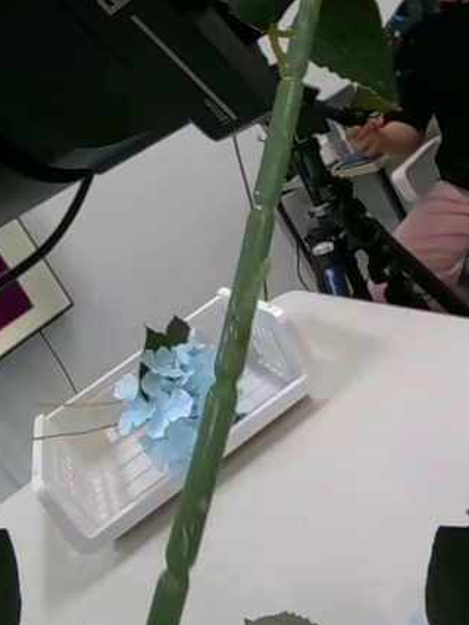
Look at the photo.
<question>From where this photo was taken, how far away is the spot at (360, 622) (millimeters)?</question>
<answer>Maybe 454 millimeters.</answer>
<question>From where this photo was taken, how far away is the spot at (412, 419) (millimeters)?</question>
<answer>Maybe 624 millimeters.</answer>
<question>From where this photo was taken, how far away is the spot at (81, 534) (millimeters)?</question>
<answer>Maybe 662 millimeters.</answer>
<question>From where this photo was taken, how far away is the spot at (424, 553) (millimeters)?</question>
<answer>Maybe 476 millimeters.</answer>
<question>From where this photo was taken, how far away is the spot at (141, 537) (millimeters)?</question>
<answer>Maybe 704 millimeters.</answer>
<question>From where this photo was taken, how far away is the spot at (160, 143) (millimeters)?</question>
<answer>Maybe 2418 millimeters.</answer>
